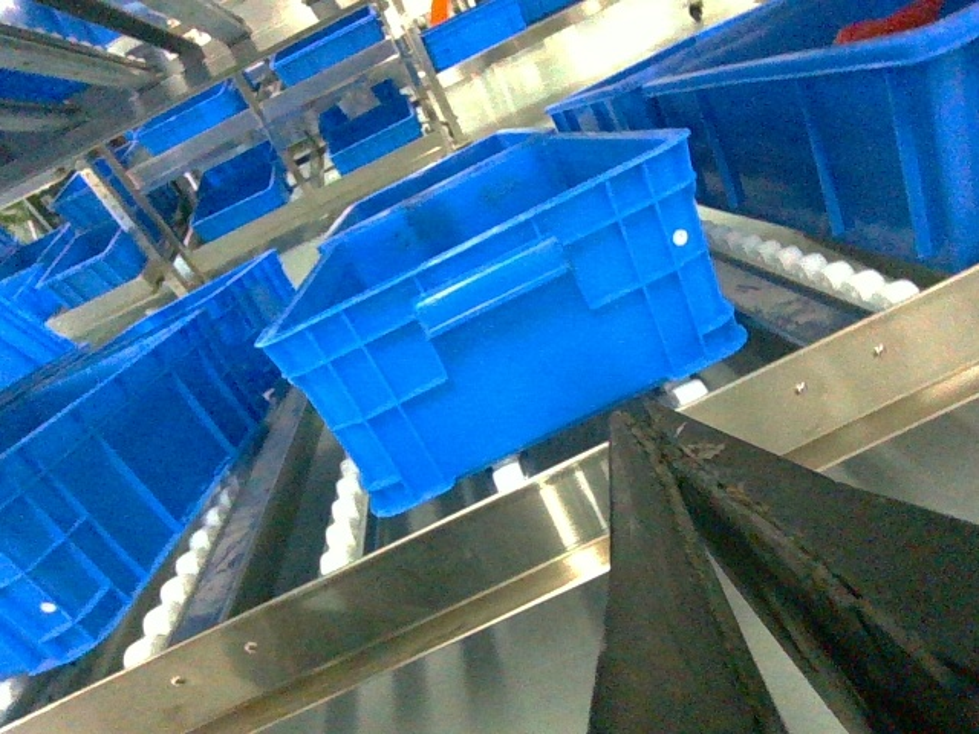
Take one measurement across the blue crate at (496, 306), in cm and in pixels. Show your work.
Physical size ≈ 29.3 cm
Opposite edges: (309, 396), (697, 211)
Size in pixels = √((697 - 309)² + (396 - 211)²) = 430 px
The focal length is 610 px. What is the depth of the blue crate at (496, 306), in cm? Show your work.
Depth = focal length × physical size / size in pixels = 610 × 29.3 / 430 = 41.6 cm
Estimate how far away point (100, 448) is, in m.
0.529
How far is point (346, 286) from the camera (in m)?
0.694
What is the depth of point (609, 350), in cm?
44.4
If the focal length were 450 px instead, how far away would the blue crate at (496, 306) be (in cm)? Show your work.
Depth = focal length × physical size / size in pixels = 450 × 29.3 / 430 = 30.7 cm
